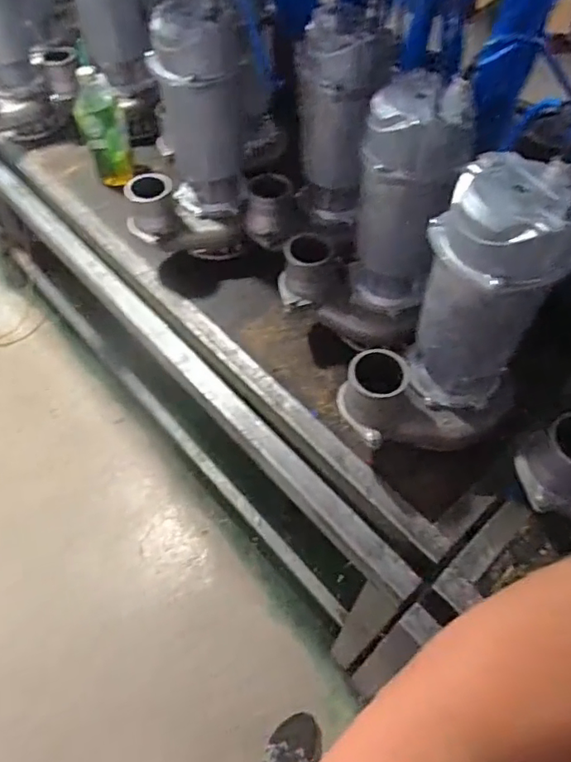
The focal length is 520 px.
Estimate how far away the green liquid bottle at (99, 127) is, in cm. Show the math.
Endpoints: (76, 68), (127, 183)
True size ≈ 25.8 cm
Size in pixels = √((127 - 76)² + (183 - 68)²) = 126 px
Depth = focal length × true size / size in pixels = 520 × 25.8 / 126 = 106.5 cm
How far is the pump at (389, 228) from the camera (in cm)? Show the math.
Endpoints: (431, 72), (343, 340)
True size ≈ 39.5 cm
Size in pixels = √((431 - 343)² + (340 - 72)²) = 282 px
Depth = focal length × true size / size in pixels = 520 × 39.5 / 282 = 72.8 cm
